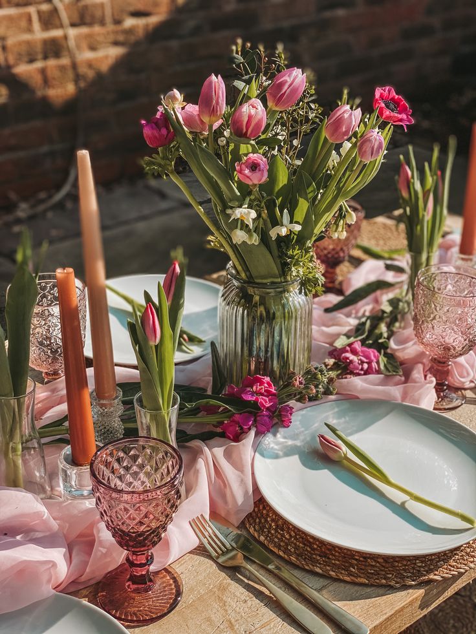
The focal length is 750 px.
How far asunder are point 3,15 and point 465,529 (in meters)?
2.87

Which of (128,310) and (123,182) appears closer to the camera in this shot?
(128,310)

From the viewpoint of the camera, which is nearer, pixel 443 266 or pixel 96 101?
pixel 443 266

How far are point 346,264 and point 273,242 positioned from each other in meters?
0.66

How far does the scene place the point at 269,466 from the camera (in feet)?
3.15

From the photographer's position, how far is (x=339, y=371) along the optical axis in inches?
45.3

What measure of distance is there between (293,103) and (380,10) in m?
3.84

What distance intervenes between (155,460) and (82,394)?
0.11m

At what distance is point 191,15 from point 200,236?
115 centimetres

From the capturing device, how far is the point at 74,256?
3.01 metres

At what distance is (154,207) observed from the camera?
3520 mm

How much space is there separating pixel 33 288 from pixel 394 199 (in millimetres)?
887

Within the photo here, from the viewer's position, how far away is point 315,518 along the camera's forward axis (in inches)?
34.6

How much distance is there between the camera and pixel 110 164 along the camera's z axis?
3.71m

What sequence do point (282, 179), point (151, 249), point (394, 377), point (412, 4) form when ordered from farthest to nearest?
point (412, 4), point (151, 249), point (394, 377), point (282, 179)

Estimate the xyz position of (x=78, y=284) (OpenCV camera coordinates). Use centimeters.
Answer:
(-24, -5, 113)

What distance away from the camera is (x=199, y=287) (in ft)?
4.73

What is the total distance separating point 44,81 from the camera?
3279 millimetres

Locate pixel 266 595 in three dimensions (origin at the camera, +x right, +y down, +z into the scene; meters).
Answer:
(0.03, 0.30, 0.81)

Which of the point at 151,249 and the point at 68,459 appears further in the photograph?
the point at 151,249

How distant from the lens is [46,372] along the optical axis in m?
1.12

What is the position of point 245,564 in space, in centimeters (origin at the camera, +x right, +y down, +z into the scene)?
(1, 28, 84)

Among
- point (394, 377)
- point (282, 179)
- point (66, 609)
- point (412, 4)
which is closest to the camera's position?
point (66, 609)
